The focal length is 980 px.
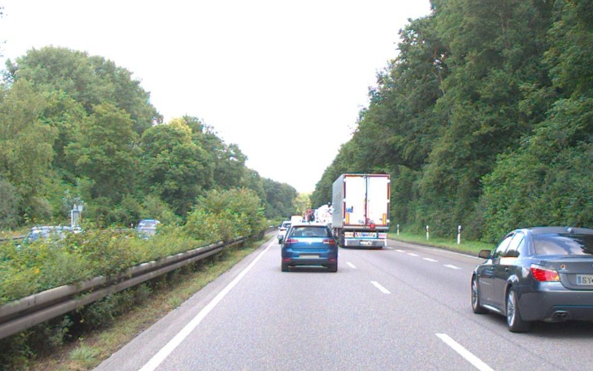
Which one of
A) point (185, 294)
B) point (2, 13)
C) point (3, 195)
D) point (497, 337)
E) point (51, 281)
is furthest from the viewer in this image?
point (3, 195)

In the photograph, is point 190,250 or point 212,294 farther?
point 190,250

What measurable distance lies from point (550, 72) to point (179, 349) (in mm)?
45530

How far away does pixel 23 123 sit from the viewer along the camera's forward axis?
77624 millimetres

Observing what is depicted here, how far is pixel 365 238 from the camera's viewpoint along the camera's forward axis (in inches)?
2102

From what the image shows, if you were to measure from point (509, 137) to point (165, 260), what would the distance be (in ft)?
150

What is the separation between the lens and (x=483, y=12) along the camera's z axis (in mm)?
62333

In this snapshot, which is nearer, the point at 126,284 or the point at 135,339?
the point at 135,339

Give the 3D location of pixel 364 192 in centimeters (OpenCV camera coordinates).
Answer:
(374, 37, 5351)

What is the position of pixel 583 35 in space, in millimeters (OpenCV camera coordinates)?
(14818, -7395, 50634)

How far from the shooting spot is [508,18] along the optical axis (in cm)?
6382

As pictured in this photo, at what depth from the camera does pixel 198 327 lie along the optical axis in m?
14.0

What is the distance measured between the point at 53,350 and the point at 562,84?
45.6m

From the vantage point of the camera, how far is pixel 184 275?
24.2 m

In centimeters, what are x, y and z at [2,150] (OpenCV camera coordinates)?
(-2270, -259, 7645)

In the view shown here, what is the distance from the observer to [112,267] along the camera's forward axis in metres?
13.4

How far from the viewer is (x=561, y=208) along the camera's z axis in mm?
42647

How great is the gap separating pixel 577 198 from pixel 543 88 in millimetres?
14457

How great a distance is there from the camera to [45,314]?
10.2 meters

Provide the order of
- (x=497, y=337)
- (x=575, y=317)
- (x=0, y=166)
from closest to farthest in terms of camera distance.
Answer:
(x=575, y=317) < (x=497, y=337) < (x=0, y=166)

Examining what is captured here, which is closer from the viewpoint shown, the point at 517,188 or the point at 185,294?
the point at 185,294

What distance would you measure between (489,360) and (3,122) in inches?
2902

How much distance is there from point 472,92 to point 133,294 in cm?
5181
